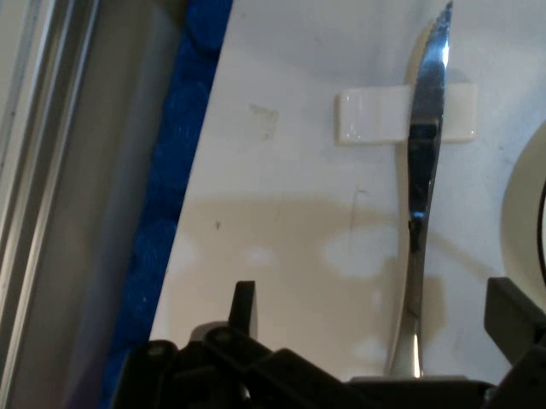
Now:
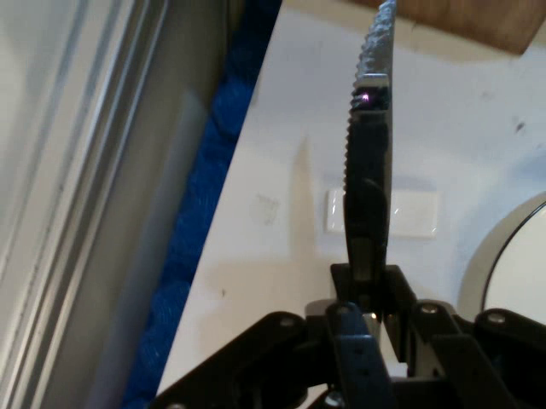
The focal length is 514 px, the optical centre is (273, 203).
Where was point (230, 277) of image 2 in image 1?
[226, 206]
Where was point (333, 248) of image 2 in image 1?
[347, 164]
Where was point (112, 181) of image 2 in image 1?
[73, 103]
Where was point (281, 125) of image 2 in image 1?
[277, 15]
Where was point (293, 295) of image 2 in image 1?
[301, 222]
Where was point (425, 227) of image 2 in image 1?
[462, 129]
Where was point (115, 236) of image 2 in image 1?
[85, 171]
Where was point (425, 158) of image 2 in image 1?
[458, 45]
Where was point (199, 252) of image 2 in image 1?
[183, 187]
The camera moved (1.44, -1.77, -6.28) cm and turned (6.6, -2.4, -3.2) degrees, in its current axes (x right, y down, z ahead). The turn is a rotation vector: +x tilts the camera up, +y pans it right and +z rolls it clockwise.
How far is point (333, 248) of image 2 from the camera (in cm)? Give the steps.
In image 1: (347, 164)
Lens distortion: small
Without the rotation = (347, 164) rotated by (-6.6, 2.4, 3.2) degrees = (369, 228)
Disparity in x = 369 - 333 = 36 px
Pixels from centre = 369 - 273 = 96 px
Depth = (focal length * move right - pixels from centre * move ahead) / disparity = (514 * 1.44 - 96 * (-6.28)) / 36 = (740.16 - (-602.88)) / 36 = 1343.04 / 36 = 37.3 cm
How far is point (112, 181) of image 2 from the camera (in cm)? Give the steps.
In image 1: (73, 103)
Lens distortion: small
Without the rotation = (73, 103) rotated by (-6.6, 2.4, 3.2) degrees = (105, 154)
Disparity in y = 154 - 181 = -27 px
Pixels from centre = 154 - 203 = -49 px
Depth = (focal length * move down - pixels from centre * move ahead) / disparity = (514 * (-1.77) - (-49) * (-6.28)) / (-27) = (-909.78 - 307.72) / (-27) = -1217.5 / (-27) = 45.1 cm
